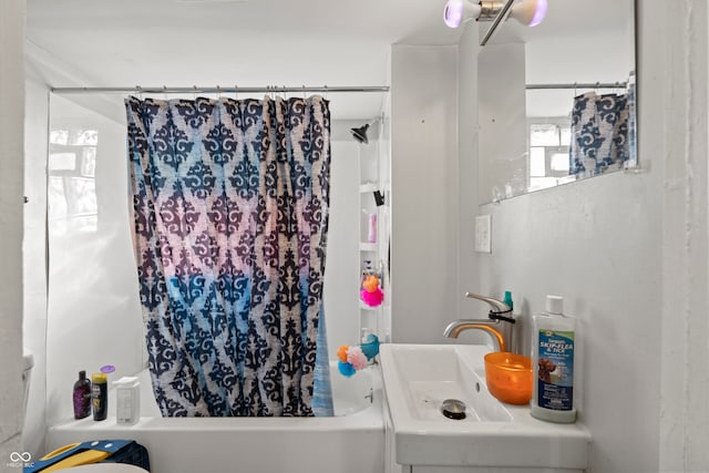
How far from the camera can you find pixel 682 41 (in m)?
0.42

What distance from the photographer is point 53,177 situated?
186 centimetres

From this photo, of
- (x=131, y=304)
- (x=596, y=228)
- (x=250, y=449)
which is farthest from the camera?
(x=131, y=304)

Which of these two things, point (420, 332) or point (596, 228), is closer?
point (596, 228)

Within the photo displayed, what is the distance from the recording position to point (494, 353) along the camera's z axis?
1015mm

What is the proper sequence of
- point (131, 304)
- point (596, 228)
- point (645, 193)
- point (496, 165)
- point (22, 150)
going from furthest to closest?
point (131, 304)
point (496, 165)
point (596, 228)
point (645, 193)
point (22, 150)

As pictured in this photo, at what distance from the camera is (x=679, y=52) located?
425 millimetres

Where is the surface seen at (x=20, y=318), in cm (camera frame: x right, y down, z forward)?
(-31, 8, 36)

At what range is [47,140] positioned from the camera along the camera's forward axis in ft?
5.99

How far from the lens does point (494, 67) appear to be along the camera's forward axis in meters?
1.29

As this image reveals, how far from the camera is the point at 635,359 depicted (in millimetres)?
636

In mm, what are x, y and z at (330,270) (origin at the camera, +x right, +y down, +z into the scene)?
(-172, 248, 2822)

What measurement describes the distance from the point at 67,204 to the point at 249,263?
100cm

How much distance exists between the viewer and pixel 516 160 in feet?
3.61

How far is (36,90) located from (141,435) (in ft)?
5.19

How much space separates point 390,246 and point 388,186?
35 centimetres

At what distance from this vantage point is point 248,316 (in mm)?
1800

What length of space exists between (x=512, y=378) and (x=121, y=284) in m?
2.29

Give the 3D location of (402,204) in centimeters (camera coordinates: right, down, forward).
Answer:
(22, -15, 181)

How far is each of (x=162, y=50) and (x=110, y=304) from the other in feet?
4.67

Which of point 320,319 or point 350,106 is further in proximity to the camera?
point 350,106

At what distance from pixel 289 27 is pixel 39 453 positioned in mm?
2115

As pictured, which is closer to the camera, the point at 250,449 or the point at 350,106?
the point at 250,449
